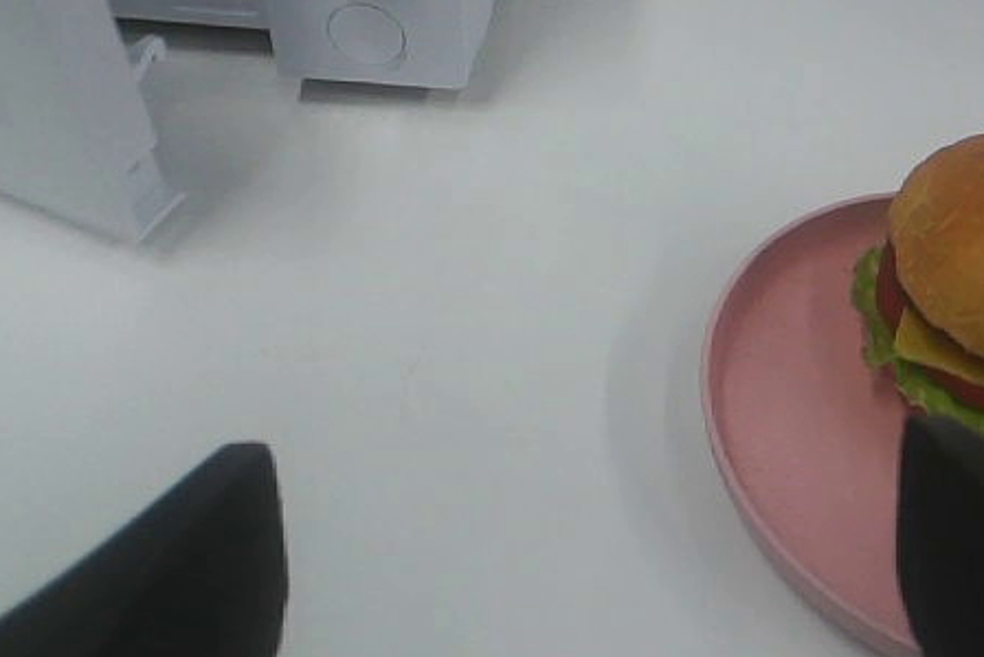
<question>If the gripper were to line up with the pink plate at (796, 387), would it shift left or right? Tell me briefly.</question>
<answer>From what I can see, right.</answer>
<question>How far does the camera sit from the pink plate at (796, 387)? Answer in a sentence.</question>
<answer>I'd say 16.7 in.</answer>
